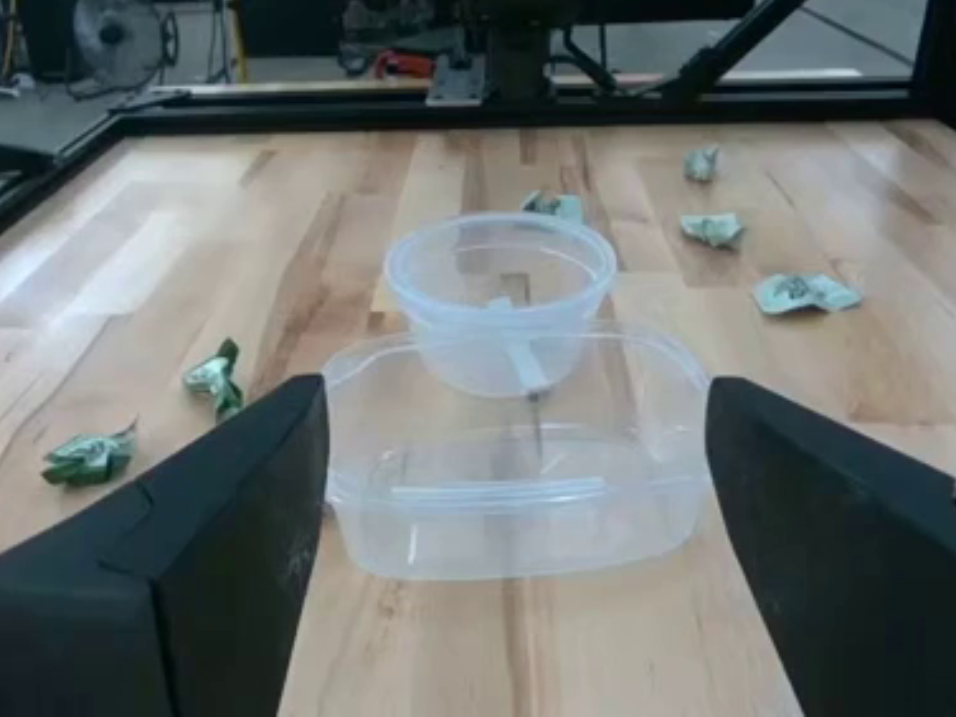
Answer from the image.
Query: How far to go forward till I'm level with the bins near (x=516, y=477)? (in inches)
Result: about 6.8in
